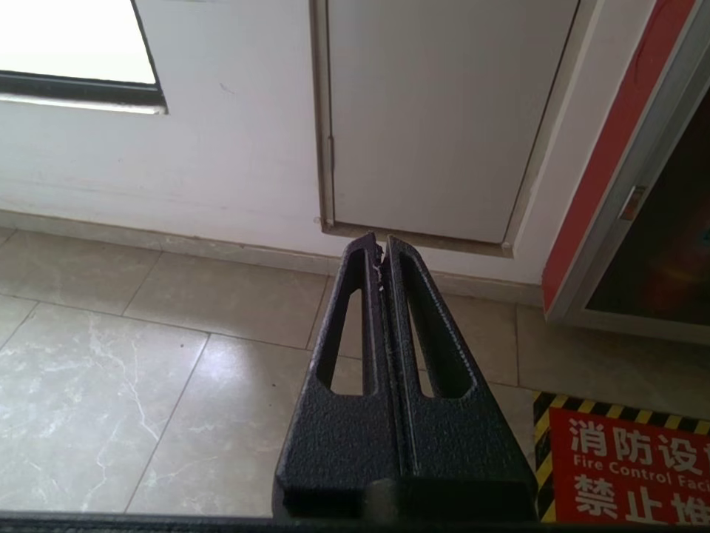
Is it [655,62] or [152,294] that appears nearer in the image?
[655,62]

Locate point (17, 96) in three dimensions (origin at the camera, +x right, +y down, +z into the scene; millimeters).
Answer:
(-938, -471, 1285)

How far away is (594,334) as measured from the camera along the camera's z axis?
1401 millimetres

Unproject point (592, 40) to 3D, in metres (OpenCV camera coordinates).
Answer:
(0.470, -0.449, 0.968)

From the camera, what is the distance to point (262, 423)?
1.219 metres

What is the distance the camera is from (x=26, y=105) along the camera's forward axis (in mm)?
1297

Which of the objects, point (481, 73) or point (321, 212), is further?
point (321, 212)

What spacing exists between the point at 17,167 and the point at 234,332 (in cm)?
88.1

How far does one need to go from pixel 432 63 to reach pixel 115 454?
119.7cm

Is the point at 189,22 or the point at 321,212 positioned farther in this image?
the point at 321,212

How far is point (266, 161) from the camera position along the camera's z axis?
1.301 metres

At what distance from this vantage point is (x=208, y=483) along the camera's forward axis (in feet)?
3.656

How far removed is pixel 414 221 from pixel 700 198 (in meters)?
0.671

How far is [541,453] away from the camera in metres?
1.185

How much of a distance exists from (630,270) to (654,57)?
46.3 cm

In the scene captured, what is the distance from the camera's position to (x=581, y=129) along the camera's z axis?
1.089 m

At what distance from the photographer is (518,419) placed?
1.251 m
